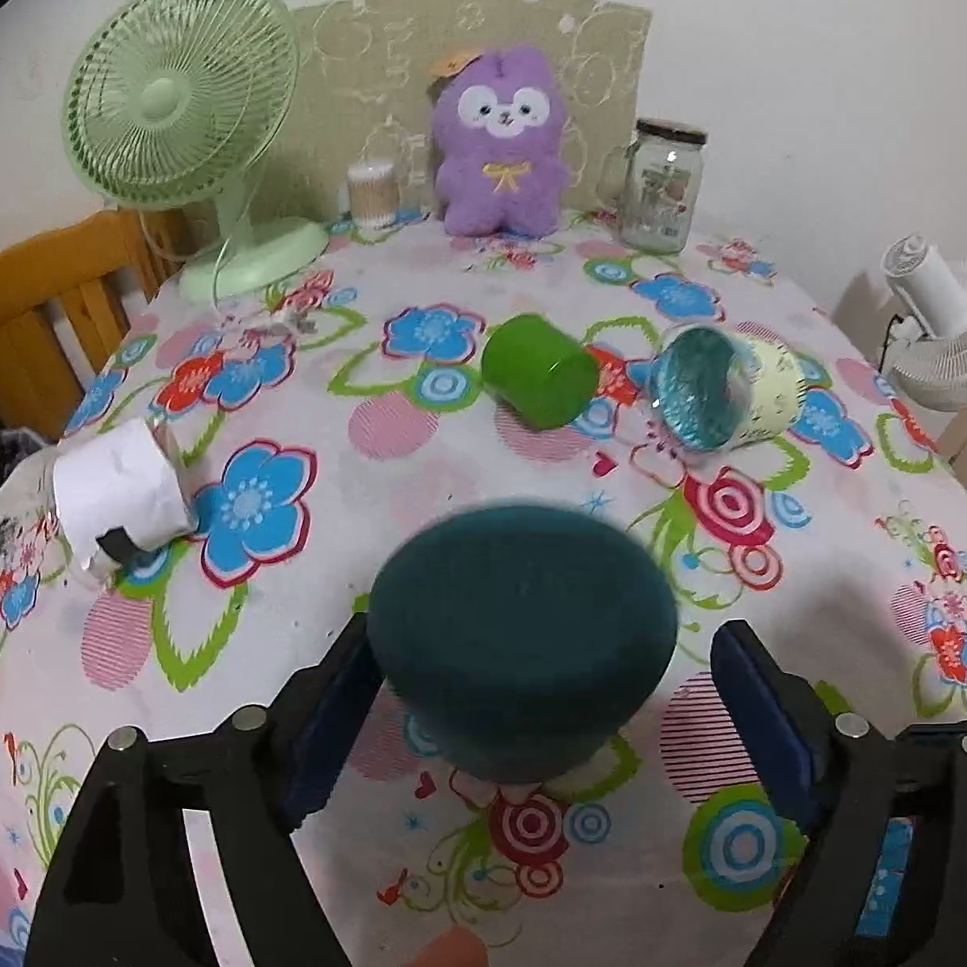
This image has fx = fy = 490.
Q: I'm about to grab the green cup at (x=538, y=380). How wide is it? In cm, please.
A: ~6.7 cm
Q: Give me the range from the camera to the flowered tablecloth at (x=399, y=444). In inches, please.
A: ~10.2 in
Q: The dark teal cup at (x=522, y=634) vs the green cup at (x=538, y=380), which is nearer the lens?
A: the dark teal cup
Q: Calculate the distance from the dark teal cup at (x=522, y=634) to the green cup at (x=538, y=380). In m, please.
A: ~0.175 m
